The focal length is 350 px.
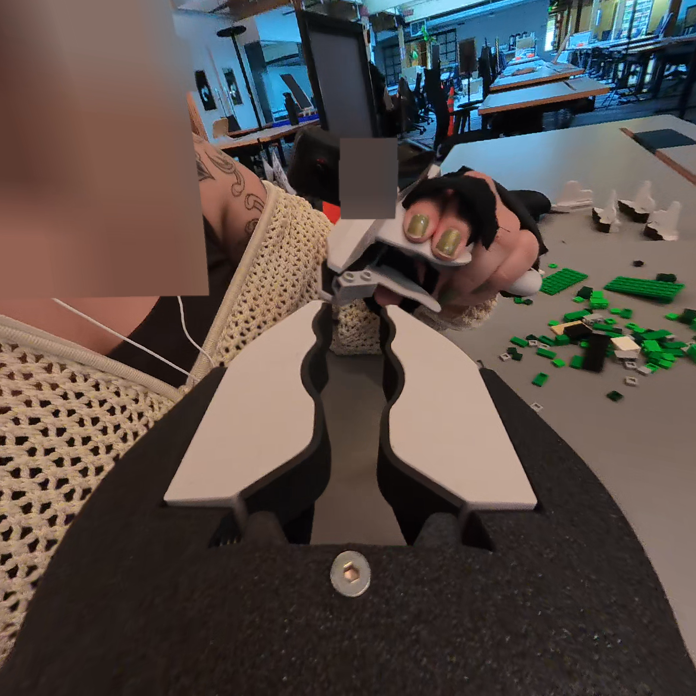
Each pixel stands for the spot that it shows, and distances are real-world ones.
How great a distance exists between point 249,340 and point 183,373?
0.06 m

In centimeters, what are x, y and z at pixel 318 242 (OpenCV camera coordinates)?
(-3.2, -11.8, 37.6)

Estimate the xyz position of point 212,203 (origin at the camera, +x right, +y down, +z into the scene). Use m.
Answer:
(-0.126, -0.136, 0.319)

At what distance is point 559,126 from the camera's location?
114.43 inches

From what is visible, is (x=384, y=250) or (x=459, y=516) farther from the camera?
(x=384, y=250)

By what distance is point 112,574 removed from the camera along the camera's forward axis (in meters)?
0.06

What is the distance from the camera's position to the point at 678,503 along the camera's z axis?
0.728 ft

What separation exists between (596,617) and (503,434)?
0.107 feet

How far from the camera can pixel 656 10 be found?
467.0cm

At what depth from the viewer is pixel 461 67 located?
3730 millimetres

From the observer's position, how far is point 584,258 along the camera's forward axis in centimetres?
47.3

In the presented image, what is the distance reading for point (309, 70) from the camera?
608 mm

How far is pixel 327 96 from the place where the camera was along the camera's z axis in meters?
0.65

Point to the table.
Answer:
[612, 480]

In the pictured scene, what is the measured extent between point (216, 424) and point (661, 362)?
38.3 cm

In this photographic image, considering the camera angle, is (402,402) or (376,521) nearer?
(402,402)

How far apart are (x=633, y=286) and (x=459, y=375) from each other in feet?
1.41

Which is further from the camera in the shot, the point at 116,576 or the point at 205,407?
the point at 205,407
